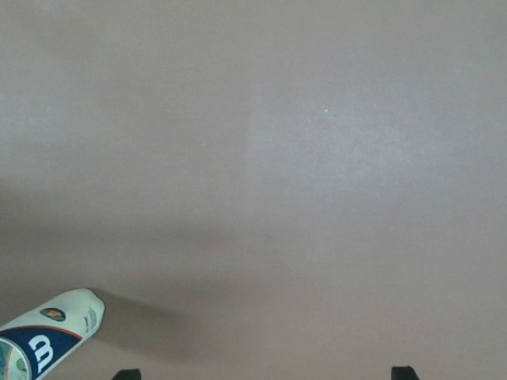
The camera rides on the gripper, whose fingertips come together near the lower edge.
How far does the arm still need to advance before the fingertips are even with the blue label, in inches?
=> 12 in
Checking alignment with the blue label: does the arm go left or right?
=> Left
